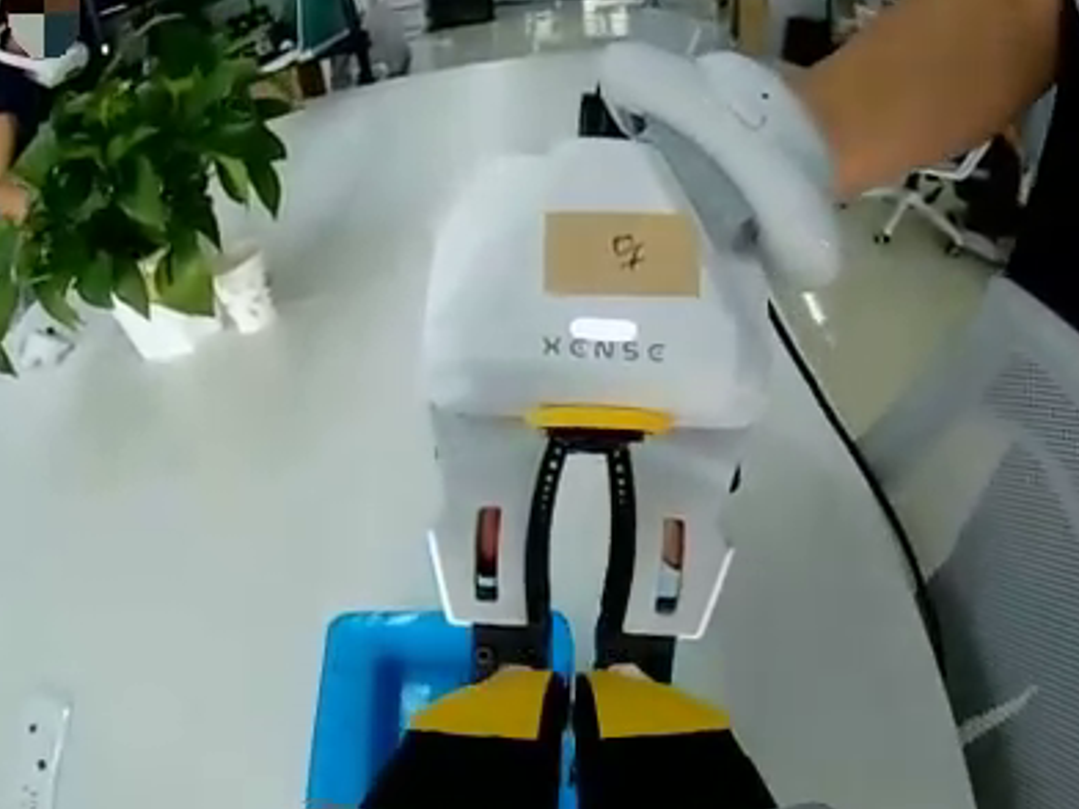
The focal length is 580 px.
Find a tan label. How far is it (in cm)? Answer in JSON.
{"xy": [598, 254], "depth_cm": 9.4}
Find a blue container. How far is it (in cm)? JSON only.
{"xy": [392, 667], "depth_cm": 29.2}
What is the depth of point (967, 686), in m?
0.264
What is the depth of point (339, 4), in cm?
126.1
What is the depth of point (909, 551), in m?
0.319
